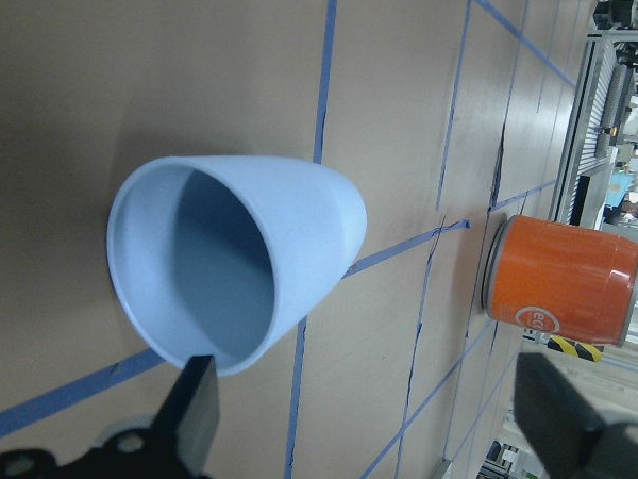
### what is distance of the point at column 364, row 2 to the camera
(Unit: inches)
12.2in.

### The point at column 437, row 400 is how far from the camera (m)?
0.698m.

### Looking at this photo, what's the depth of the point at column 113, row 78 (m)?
0.180m.

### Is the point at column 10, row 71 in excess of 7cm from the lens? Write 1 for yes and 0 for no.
1

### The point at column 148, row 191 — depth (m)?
0.188m.

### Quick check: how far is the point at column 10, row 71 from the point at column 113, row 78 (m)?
0.035m.

